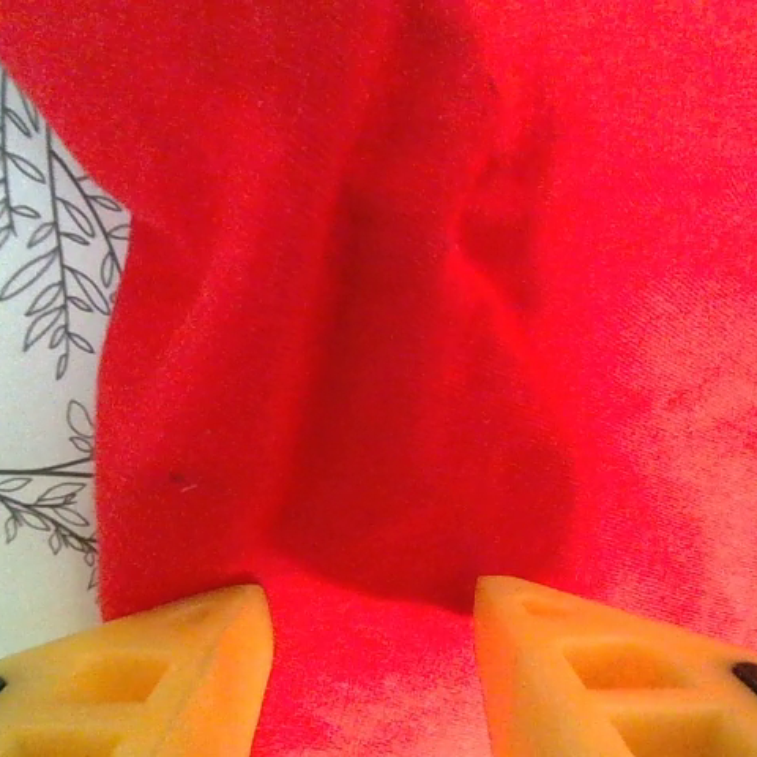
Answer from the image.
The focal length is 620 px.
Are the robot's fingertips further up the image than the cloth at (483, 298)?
No.

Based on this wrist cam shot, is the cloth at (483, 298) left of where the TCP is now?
no

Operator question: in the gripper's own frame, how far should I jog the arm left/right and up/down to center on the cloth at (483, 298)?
Move the gripper 0.6 inches to the right and 1.7 inches up.

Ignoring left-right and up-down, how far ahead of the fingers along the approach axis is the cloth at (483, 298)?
It's 0.6 inches.

